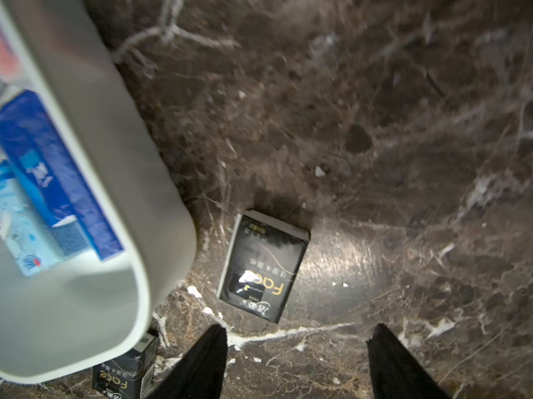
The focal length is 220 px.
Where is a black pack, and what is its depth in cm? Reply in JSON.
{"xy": [263, 266], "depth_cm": 14.5}
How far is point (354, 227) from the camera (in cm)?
15.3
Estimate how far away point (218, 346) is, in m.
0.084
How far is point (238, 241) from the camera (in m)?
0.144
